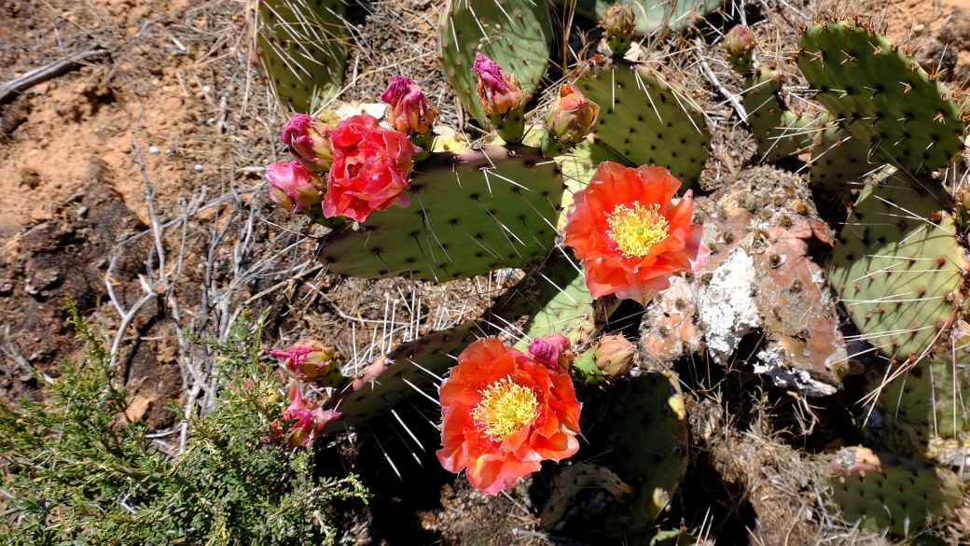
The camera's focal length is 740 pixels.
In this image, is the red cactus flower at x=505, y=414 narrower than 10 cm? Yes or no?
Yes.
Compute the norm of the vector from the red cactus flower at x=505, y=414 to the pink flower bud at x=311, y=362. Measure in centimeters. Roughly is fine. Tell me briefly.
About 12 cm, straight-line.
what length is the pink flower bud at x=311, y=362
Measure in centimeters. Roughly is fine. Tell me briefly.
4 cm.
Can the hand, opened 8 cm, get around the red flower bud at x=367, y=168? Yes or no?
Yes.
I need the width of the flower center at x=505, y=408. Measure in centimeters. Roughly is fine. Tell me briefly.
Around 3 cm across.
Who's closer to the camera, the unopened bud at x=568, y=120 or the pink flower bud at x=311, y=362? Answer in a sentence.
The closer one is the unopened bud.
